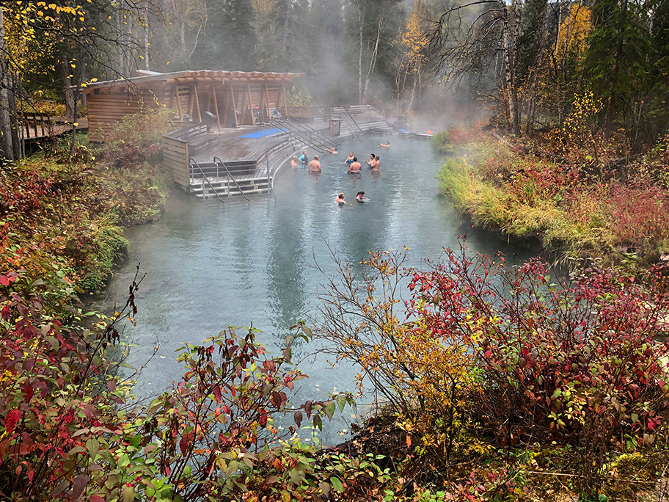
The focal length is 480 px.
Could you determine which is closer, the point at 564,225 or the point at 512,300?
the point at 512,300

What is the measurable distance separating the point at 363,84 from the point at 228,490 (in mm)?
58638

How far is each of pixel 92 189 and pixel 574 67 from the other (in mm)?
23381

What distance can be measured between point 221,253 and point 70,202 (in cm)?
427

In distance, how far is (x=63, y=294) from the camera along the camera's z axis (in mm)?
8125

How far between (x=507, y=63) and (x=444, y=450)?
19.3 m

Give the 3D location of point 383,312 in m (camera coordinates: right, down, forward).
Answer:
(0.62, 0.77, 6.07)

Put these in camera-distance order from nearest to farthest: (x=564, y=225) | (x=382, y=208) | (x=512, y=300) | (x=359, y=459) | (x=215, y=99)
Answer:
(x=359, y=459) < (x=512, y=300) < (x=564, y=225) < (x=382, y=208) < (x=215, y=99)

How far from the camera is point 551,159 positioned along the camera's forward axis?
1869 centimetres

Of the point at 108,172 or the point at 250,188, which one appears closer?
the point at 108,172

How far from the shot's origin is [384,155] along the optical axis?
110ft

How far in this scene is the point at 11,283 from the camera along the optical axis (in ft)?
23.4

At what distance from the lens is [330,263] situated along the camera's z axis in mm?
13617

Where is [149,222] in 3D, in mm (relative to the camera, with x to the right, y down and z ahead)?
(-6521, -994, 16792)

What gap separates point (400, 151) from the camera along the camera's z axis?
117 feet

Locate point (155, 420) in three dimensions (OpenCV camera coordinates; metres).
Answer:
(-1.35, 1.28, 3.60)

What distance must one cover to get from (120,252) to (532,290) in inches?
439

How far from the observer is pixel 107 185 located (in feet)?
56.1

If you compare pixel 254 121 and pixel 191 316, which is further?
pixel 254 121

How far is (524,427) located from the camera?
4972mm

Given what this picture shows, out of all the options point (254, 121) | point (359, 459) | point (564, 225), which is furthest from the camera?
point (254, 121)

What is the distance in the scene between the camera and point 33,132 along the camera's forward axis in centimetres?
2129

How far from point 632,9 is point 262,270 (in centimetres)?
1507
